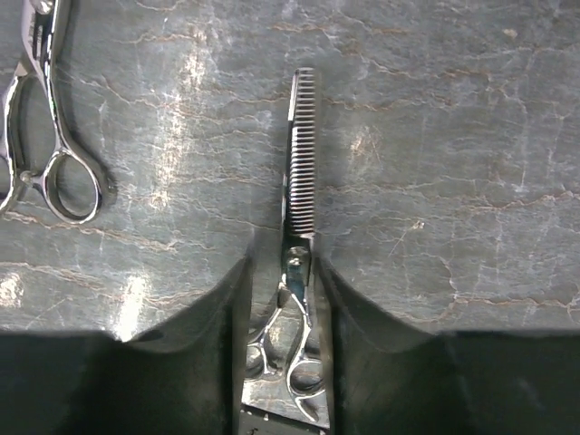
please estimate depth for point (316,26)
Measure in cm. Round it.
12
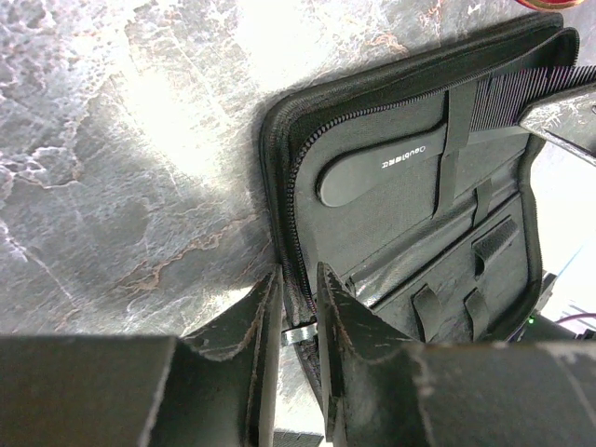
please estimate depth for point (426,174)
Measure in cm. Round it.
19
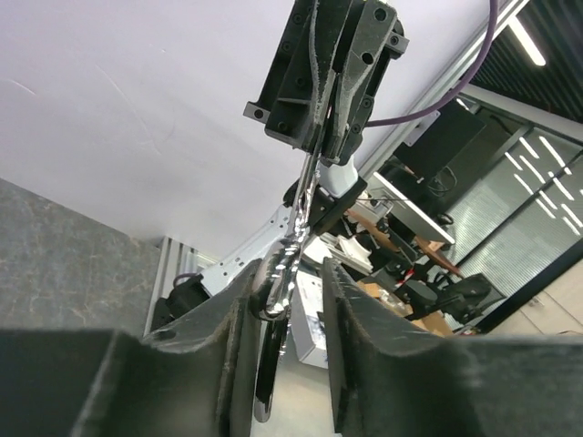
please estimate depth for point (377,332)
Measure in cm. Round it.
7
